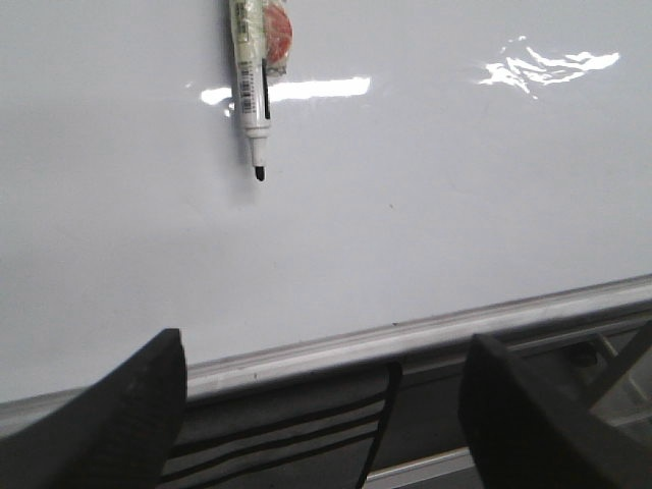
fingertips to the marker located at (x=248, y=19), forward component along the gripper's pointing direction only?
15.4 centimeters from the fingertips.
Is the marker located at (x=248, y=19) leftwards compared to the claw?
yes
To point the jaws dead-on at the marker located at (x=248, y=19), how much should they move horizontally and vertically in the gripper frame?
It's 3.4 centimeters to the left and 7.8 centimeters up in the gripper's frame.
